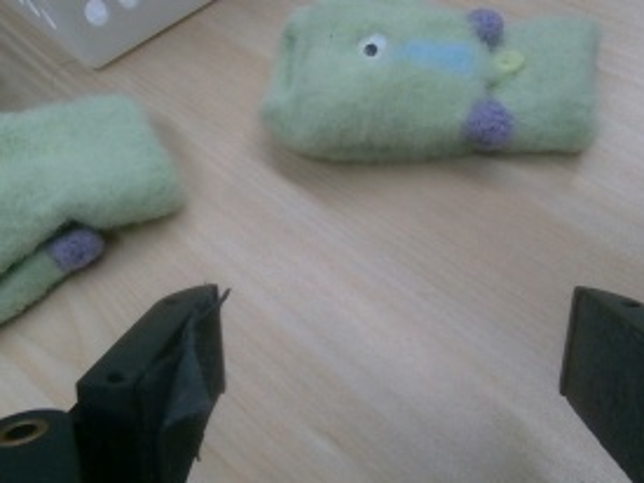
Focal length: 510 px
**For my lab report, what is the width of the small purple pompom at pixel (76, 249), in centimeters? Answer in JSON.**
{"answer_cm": 1.5}

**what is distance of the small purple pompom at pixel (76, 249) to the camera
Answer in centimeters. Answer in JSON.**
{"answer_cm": 15.7}

